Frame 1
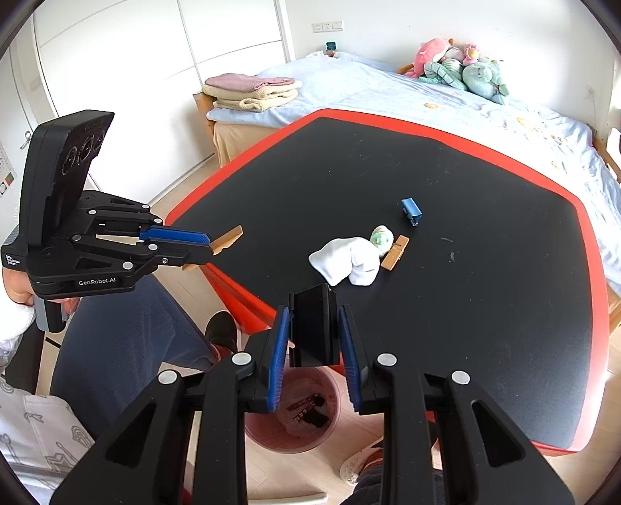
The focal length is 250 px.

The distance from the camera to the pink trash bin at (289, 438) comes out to 18 inches.
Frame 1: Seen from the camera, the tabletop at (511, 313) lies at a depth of 8 inches.
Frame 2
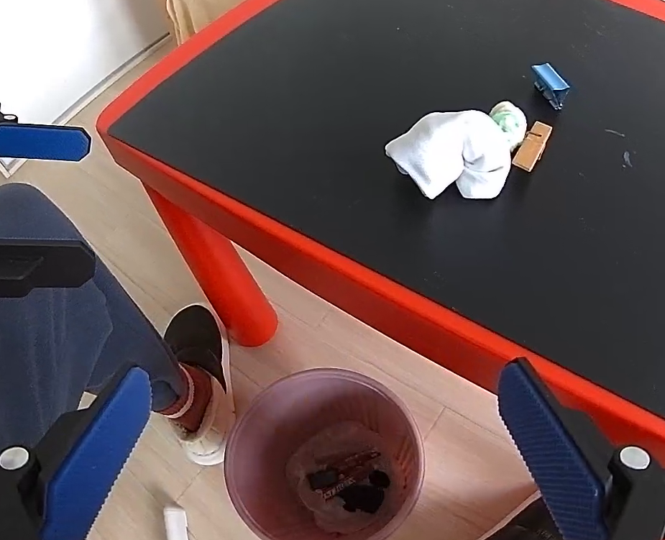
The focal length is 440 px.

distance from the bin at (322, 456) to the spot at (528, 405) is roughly 22 inches
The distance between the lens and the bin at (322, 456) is 23 inches.
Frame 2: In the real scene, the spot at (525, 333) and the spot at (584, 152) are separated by 5 inches, point to point.
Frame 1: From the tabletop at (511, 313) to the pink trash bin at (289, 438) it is 21 inches.
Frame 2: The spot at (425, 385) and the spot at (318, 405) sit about 8 inches from each other.
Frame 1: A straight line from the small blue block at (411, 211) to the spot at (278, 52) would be 78 inches long.
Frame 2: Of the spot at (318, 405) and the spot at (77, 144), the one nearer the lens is the spot at (77, 144).
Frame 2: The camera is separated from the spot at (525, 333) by 8 inches.
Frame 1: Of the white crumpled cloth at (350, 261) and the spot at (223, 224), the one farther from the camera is the spot at (223, 224).
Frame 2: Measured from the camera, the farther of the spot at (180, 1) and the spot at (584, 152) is the spot at (180, 1).
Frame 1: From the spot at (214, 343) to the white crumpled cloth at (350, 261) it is 21 inches.
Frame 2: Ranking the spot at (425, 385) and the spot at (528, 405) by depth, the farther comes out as the spot at (425, 385).
